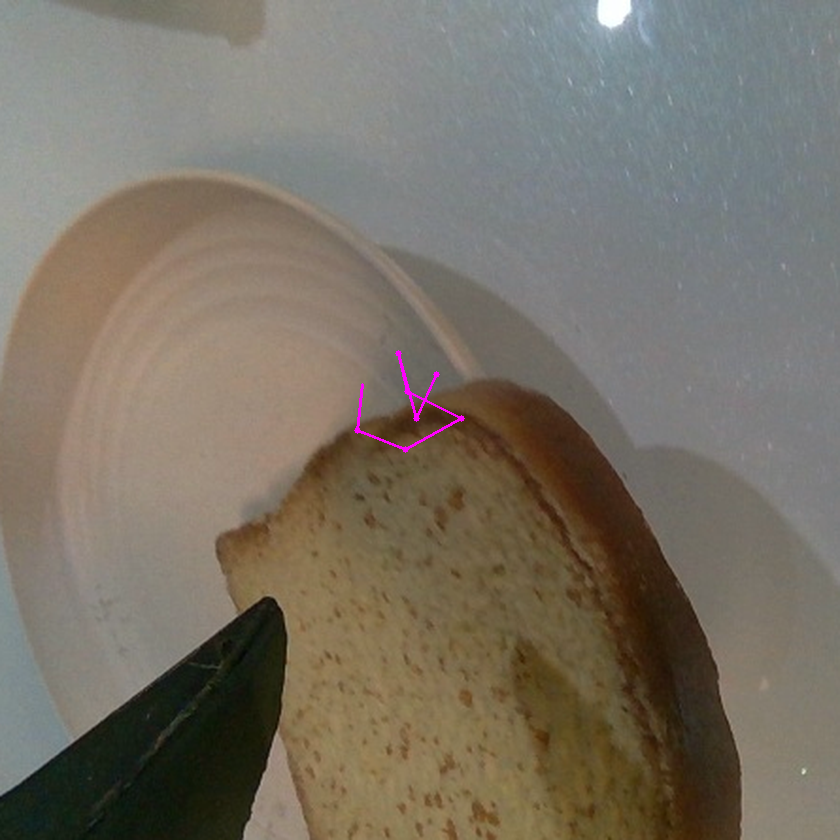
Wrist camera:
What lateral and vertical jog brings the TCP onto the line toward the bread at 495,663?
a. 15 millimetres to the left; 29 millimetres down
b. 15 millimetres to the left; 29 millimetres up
a.
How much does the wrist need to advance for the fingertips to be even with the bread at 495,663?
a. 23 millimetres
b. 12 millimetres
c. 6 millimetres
a.
